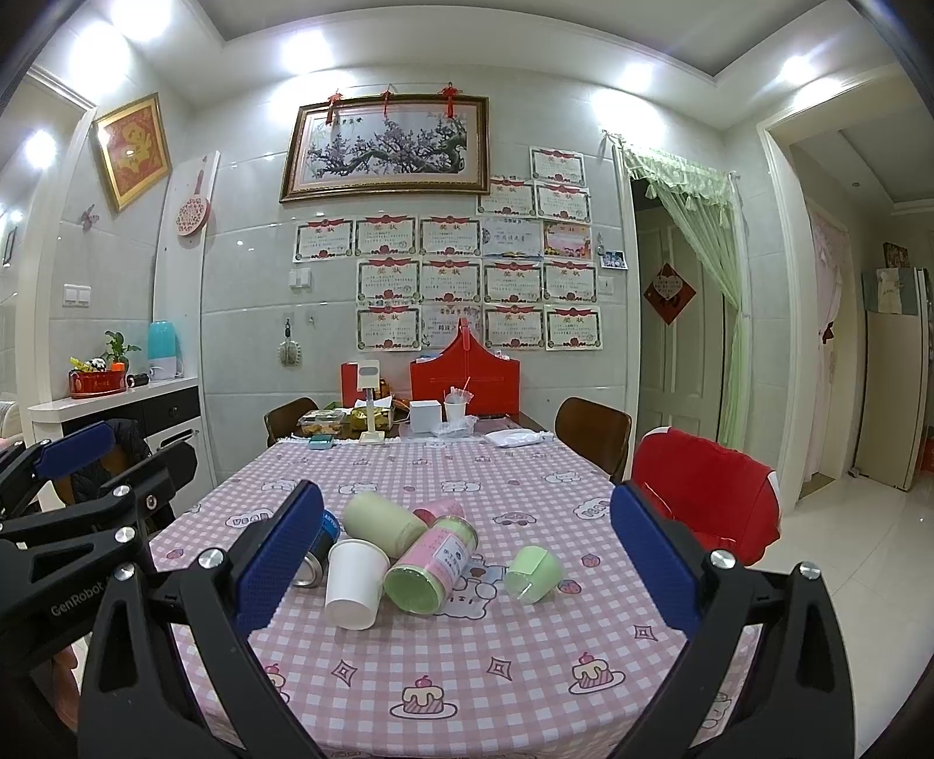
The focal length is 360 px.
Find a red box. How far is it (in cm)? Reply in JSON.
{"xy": [494, 378], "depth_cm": 135.3}
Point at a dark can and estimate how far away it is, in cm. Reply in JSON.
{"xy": [309, 575], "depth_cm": 35.2}
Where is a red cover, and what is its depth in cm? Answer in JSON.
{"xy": [708, 486], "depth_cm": 59.7}
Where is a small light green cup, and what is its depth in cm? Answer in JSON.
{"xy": [536, 570], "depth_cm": 34.5}
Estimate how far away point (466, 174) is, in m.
1.444
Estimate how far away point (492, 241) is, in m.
1.505
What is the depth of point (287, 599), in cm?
33.2
